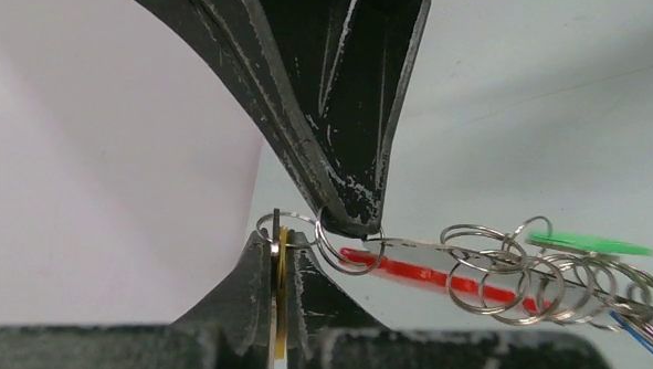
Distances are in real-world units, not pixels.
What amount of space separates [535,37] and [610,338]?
243mm

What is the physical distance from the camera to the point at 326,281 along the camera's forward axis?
10.2 cm

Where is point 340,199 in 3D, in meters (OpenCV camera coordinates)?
(0.004, 0.004, 0.134)

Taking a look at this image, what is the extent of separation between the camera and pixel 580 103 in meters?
0.371

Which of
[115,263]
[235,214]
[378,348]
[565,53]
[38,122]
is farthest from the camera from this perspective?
[235,214]

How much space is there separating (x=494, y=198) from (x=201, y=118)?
43.5 cm

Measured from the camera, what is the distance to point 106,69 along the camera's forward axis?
0.601 meters

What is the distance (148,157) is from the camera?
2.068 ft

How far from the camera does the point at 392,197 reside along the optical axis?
0.498 meters

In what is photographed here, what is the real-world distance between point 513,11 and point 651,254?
23.8cm

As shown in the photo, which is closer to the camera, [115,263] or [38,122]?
[38,122]

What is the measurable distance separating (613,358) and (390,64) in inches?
10.76

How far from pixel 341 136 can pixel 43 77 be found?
0.557 m

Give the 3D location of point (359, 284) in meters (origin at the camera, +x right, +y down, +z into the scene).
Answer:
(0.034, 0.105, 0.505)

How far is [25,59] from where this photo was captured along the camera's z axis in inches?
21.36

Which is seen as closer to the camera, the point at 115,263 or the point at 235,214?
the point at 115,263

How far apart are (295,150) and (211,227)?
575mm

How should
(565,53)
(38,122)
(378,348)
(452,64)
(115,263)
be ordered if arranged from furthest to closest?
(115,263)
(38,122)
(452,64)
(565,53)
(378,348)

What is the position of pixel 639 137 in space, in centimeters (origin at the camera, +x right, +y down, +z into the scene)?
(20.9, -3.2, 33.5)

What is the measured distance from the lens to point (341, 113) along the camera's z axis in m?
0.140

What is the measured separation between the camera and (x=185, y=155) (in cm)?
66.2

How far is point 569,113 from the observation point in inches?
14.80

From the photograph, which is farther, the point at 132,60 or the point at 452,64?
the point at 132,60
